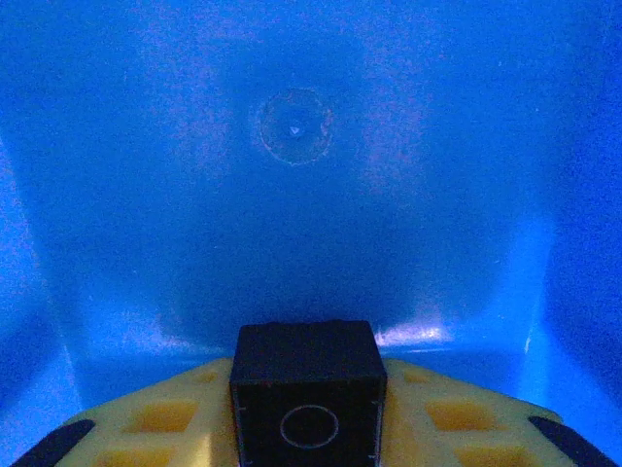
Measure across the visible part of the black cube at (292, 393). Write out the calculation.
True size ≈ 3.1 cm
Endpoints: (231, 393), (384, 393)
Apparent size = 384 − 231 = 153 px
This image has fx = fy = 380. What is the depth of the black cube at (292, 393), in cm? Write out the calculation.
Distance = focal length × true size ÷ apparent size = 380 × 3.1 ÷ 153 = 7.7 cm
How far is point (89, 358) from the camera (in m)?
0.10
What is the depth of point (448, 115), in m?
0.08
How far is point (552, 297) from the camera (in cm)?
9.1
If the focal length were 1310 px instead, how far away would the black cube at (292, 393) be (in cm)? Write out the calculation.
Distance = focal length × true size ÷ apparent size = 1310 × 3.1 ÷ 153 = 26.5 cm
